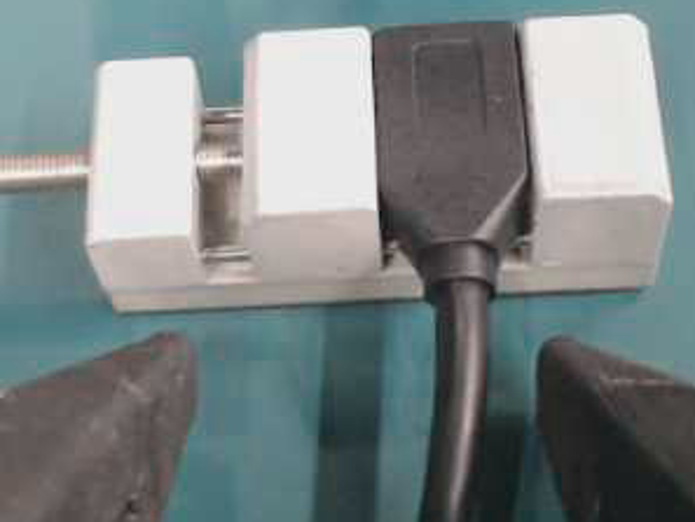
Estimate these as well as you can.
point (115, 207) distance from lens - 6.3 inches
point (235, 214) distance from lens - 6.7 inches
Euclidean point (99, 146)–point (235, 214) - 0.7 inches
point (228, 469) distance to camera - 6.6 inches
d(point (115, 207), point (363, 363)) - 1.4 inches
